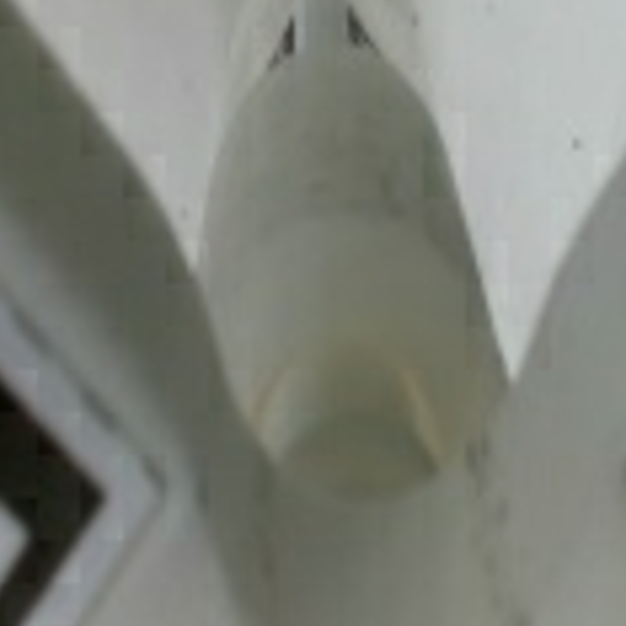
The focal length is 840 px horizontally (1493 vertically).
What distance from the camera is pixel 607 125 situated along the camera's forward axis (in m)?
0.18

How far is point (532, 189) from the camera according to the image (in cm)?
18.6

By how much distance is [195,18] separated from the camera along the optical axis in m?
0.18

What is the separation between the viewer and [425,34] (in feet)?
0.58

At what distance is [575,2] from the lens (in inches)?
6.98

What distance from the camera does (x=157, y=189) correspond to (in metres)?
0.18

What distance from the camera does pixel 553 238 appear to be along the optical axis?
0.19m

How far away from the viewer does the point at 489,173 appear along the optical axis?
0.18 metres

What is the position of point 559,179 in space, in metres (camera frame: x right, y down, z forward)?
(0.054, -0.016, 0.186)

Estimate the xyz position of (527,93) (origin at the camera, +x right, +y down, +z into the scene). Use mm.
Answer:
(45, -26, 181)

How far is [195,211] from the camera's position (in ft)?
0.61
